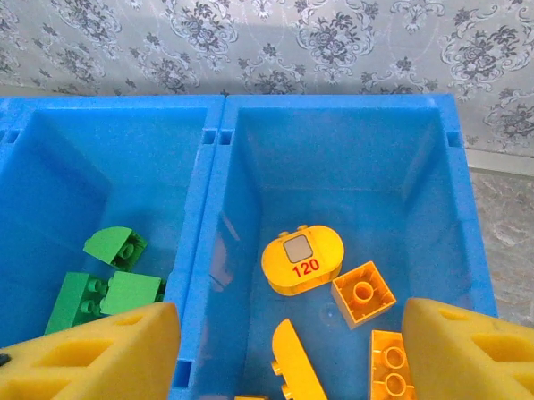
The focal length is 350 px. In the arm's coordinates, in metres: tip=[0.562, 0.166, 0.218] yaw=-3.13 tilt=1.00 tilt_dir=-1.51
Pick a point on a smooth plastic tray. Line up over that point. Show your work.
Smooth plastic tray: at (210, 194)
Going straight down, the gripper lands at: (310, 367)
Gap right in the image ≈ -0.053 m
Gap up in the image ≈ 0.087 m
Image right, in the arm's axes = (cos(yaw), sin(yaw)) = (cos(-3.13), sin(-3.13)) = (-1.000, -0.012)
Image up, in the arm's axes = (-sin(yaw), cos(yaw)) = (0.012, -1.000)
Move = gap right * image right + gap up * image up = -0.053 * (-1.000, -0.012) + 0.087 * (0.012, -1.000) = (0.054, -0.086) m
New position = tip + move = (0.562, 0.166) + (0.054, -0.086) = (0.616, 0.080) m
Length of the move = sqrt(0.054^2 + (-0.086)^2) = 0.102 m
Lined up to begin with (within 0.02 m)? 0.102 >= 0.02, so no
